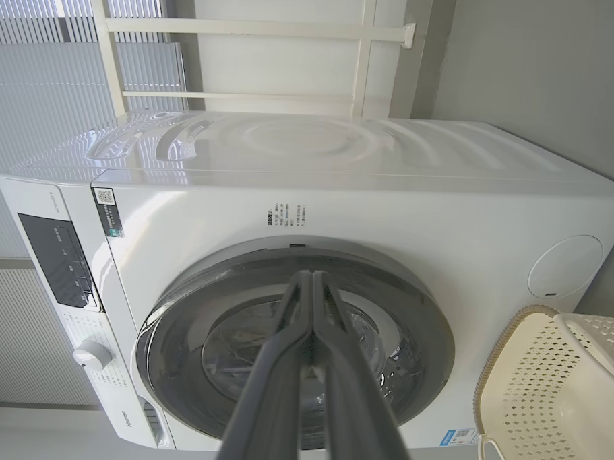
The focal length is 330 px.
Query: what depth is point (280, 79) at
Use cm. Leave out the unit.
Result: 106.0
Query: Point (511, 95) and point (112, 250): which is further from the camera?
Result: point (511, 95)
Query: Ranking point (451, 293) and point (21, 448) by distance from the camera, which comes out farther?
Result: point (21, 448)
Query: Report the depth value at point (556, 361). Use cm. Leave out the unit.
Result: 49.3
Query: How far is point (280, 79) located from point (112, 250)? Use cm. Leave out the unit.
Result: 84.6
